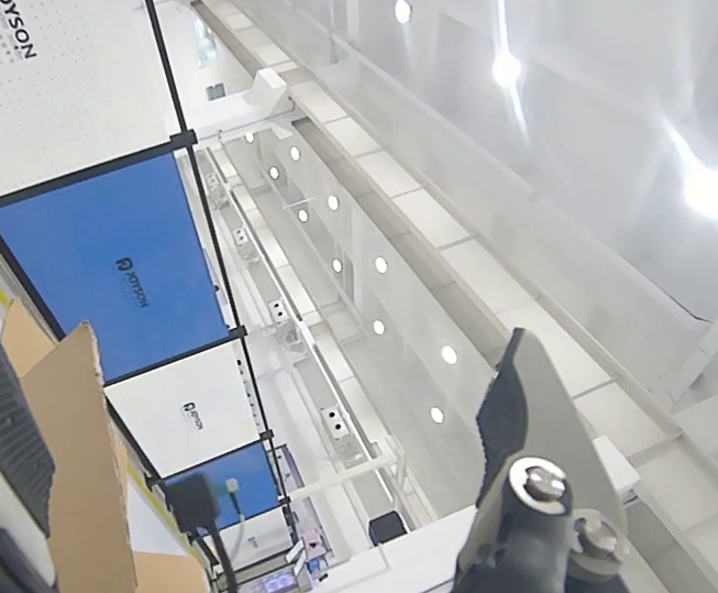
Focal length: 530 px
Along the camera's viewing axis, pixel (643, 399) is 6.01m out.
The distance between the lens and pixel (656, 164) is 5.03m.
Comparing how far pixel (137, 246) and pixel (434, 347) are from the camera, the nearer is pixel (137, 246).
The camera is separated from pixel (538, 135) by 5.85m.
